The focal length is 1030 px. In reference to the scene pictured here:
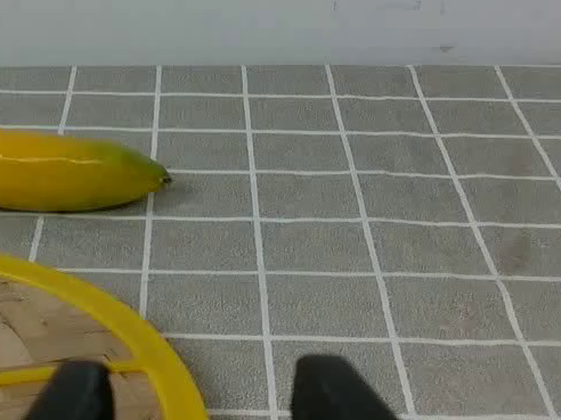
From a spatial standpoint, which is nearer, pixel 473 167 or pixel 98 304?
pixel 98 304

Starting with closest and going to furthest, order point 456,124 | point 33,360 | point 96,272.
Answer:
point 33,360, point 96,272, point 456,124

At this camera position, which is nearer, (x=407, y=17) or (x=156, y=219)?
(x=156, y=219)

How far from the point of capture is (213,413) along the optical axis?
361 mm

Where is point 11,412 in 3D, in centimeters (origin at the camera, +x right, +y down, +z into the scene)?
(-8.3, 6.3, 31.6)

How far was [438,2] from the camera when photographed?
1.944 ft

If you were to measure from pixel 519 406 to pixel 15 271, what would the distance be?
0.626ft

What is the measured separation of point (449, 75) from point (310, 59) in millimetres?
79

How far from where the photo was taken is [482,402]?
0.378m

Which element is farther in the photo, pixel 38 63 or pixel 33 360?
pixel 38 63

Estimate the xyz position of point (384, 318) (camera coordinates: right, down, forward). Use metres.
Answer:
(0.040, 0.042, 0.411)

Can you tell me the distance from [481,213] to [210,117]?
0.487 ft

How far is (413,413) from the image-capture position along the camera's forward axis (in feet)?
1.215

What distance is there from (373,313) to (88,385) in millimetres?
314

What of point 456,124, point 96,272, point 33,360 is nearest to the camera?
point 33,360

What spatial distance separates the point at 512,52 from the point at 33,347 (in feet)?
1.226

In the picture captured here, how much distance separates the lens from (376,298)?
1.380 feet

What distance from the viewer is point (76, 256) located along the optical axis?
431 mm

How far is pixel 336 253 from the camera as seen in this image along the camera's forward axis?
0.444 m

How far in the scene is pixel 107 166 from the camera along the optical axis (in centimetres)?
44.8

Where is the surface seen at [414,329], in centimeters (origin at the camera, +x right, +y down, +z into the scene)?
(5.1, 4.6, 40.7)

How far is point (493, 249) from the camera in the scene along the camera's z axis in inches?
17.94

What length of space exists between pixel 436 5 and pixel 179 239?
0.771 ft
